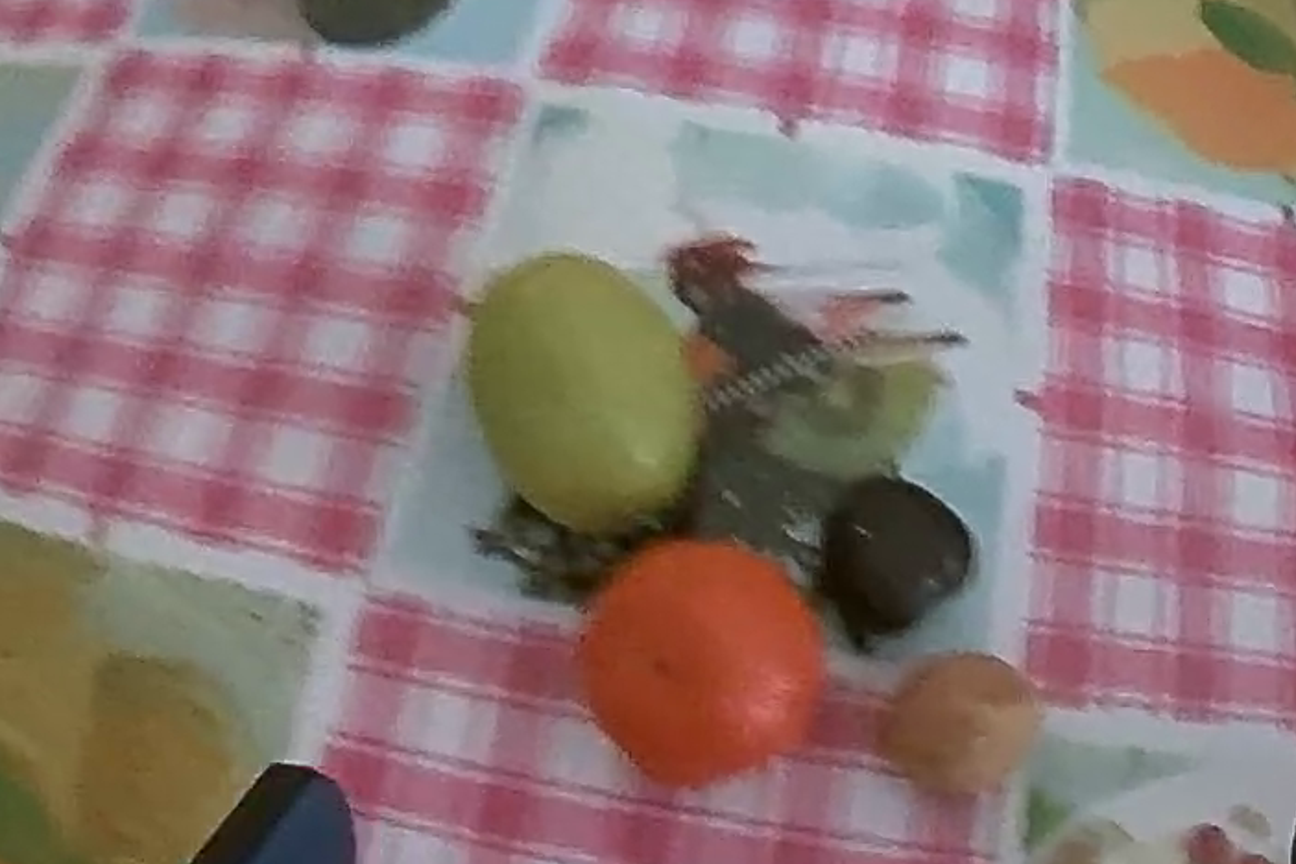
Assuming x increases rightward, does the dark plum have a smaller x-coordinate than the image's centre pixel? -> No
Listing the small brown fruit seen at x=962, y=717 and the green mango by position from left to right, someone accidentally reversed the order. Which ended up first, the small brown fruit seen at x=962, y=717 or the green mango? -> The small brown fruit
From the camera's view, which side of the small brown fruit seen at x=962, y=717 should I push, left or right, to slide it away from the orange seen at x=704, y=658? -> Left
If the image were rotated 180 degrees in its own plane, which side of the green mango would the dark plum be on, left or right? -> Left
